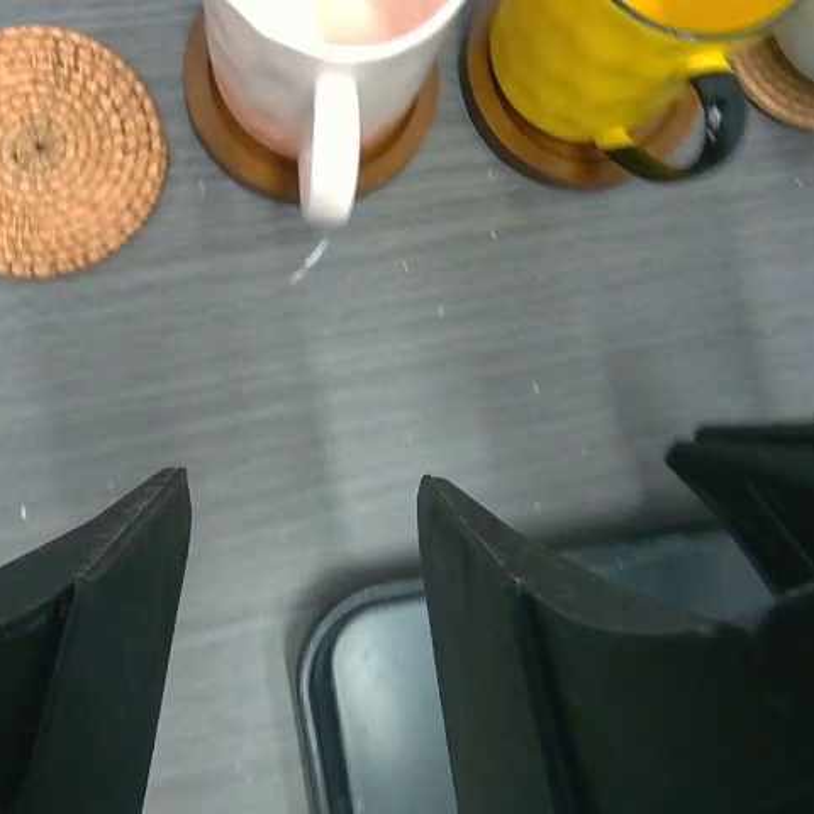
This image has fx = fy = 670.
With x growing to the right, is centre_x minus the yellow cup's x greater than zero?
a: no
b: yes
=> a
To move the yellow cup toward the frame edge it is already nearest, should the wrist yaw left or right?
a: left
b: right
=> a
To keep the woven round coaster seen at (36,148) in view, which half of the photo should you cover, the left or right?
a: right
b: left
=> a
